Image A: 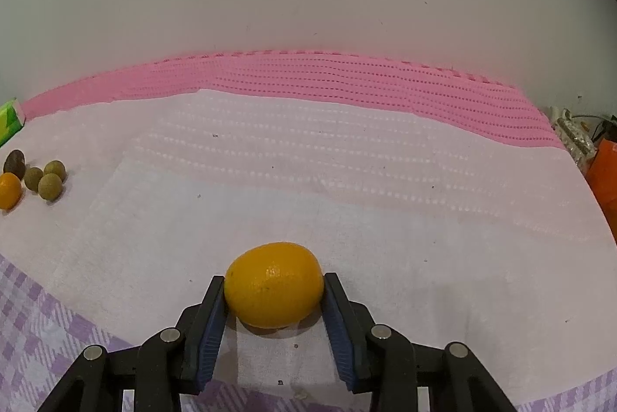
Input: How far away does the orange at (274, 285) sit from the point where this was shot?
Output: 9.8 centimeters
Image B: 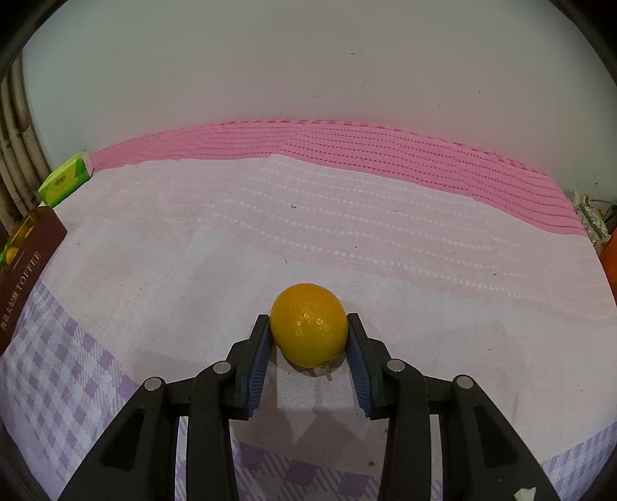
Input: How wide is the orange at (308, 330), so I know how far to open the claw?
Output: 3.3 centimeters
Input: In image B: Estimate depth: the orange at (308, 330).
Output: 9.2 centimeters
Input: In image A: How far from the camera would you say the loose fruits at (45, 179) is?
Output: 16.7 centimeters
